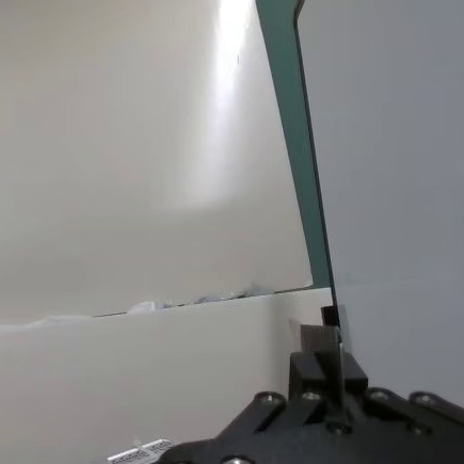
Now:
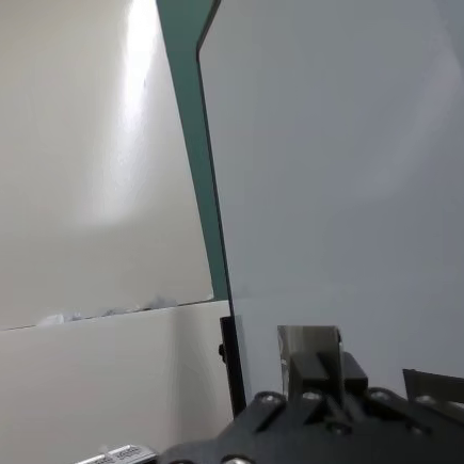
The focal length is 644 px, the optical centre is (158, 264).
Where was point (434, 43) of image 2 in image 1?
out of view
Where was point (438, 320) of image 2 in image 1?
out of view
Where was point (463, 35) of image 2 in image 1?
out of view
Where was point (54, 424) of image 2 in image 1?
[147, 412]
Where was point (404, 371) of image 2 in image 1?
out of view
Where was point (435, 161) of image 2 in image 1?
out of view
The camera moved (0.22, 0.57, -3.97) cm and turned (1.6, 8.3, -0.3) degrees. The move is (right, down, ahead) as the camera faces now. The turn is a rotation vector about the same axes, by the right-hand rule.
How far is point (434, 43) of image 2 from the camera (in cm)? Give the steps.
Match in image 1: out of view, so can't triangulate
Estimated depth ≈ 38.8 cm
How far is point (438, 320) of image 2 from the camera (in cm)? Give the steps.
Match in image 1: out of view, so can't triangulate
Estimated depth ≈ 41.2 cm
